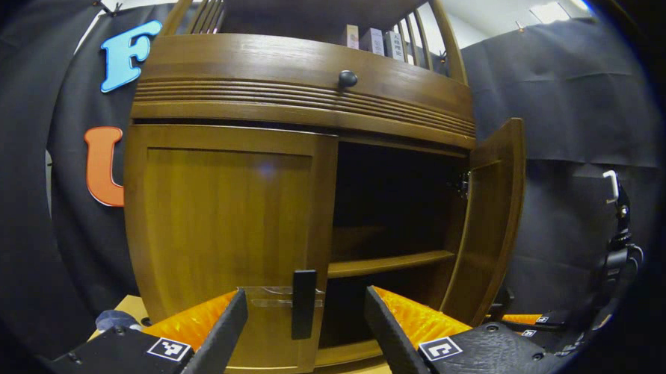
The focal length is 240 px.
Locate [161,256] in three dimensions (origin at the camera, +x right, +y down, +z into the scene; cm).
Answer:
(-21.9, 10.3, 23.8)

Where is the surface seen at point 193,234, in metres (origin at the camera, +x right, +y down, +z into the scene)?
(-0.170, 0.066, 0.252)

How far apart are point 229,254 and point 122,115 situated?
697mm

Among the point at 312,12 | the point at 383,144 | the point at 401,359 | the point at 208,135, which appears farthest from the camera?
the point at 312,12

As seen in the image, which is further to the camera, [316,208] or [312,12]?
[312,12]

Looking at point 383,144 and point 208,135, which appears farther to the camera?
point 383,144

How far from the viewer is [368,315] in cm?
12.8

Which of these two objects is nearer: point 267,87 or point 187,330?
point 187,330

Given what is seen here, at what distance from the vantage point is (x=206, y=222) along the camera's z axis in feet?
0.844

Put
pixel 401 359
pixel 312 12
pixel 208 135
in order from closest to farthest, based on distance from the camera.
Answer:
1. pixel 401 359
2. pixel 208 135
3. pixel 312 12

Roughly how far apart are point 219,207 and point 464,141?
1.326ft

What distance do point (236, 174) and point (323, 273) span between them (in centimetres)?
19.5

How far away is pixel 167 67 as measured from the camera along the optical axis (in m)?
0.206

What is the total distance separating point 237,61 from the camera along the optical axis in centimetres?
23.7

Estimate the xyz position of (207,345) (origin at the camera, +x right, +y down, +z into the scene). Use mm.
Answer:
(-47, 71, 65)

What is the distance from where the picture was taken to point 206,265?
0.263m

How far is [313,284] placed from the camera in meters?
0.313

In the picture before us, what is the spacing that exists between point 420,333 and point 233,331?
0.094 metres

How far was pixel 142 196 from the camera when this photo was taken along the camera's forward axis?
8.75 inches

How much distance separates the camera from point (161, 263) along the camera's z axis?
0.784 feet

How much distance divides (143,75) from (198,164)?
158 mm

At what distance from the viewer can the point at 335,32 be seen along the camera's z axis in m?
0.647

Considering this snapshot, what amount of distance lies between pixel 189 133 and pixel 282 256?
209 mm
